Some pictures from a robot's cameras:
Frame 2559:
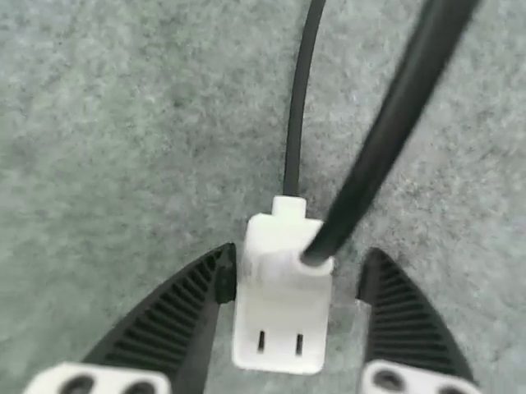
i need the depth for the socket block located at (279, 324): about 121 millimeters
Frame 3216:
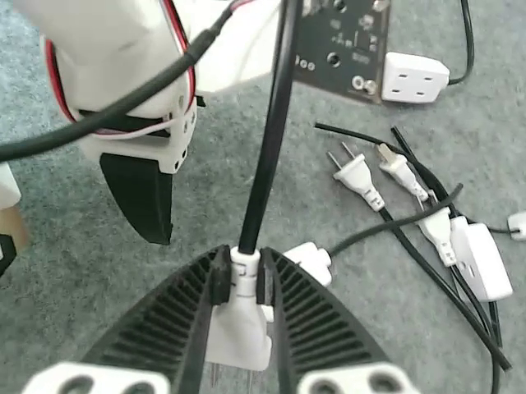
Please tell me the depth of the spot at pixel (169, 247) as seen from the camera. about 218 millimeters
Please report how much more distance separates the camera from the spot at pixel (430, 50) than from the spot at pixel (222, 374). about 99 millimeters
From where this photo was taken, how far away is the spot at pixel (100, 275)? about 204 millimeters
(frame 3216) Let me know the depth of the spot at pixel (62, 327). about 195 millimeters
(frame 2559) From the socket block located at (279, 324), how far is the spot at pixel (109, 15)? about 134 millimeters
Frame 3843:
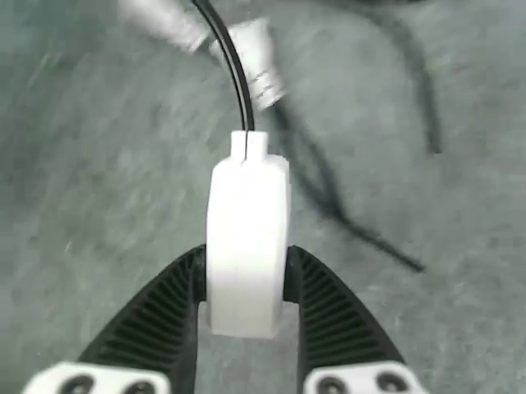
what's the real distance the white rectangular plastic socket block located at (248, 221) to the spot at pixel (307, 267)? about 25 millimeters
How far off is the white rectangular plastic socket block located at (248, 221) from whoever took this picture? about 115 millimeters
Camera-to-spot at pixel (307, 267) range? about 120 millimeters
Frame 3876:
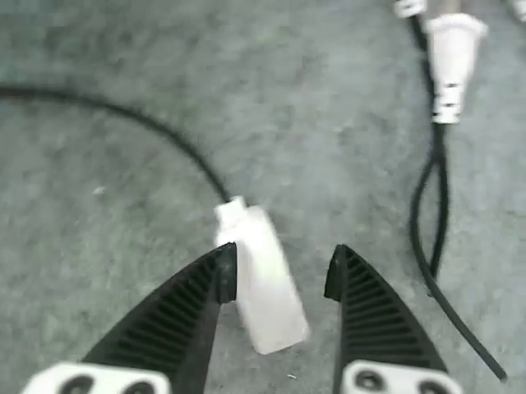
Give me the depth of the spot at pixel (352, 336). about 89 millimeters
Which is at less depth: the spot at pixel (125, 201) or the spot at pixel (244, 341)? the spot at pixel (125, 201)
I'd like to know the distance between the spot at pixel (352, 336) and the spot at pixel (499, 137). about 152 millimeters
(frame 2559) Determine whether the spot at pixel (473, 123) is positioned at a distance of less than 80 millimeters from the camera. no
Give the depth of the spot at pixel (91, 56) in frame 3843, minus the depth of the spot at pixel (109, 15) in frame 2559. 34 millimeters
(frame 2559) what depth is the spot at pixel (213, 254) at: about 119 millimeters
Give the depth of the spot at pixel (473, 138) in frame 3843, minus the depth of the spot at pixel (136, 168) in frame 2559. 75 millimeters
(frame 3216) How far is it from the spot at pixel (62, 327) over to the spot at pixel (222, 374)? about 90 millimeters
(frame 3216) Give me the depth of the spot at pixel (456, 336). about 258 millimeters
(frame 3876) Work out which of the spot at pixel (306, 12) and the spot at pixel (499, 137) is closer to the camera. the spot at pixel (306, 12)
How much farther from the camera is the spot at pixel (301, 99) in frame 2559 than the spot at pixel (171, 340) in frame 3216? 58 millimeters
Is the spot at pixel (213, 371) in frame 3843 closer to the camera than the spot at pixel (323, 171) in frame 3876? no
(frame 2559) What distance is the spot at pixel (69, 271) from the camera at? about 141 millimeters
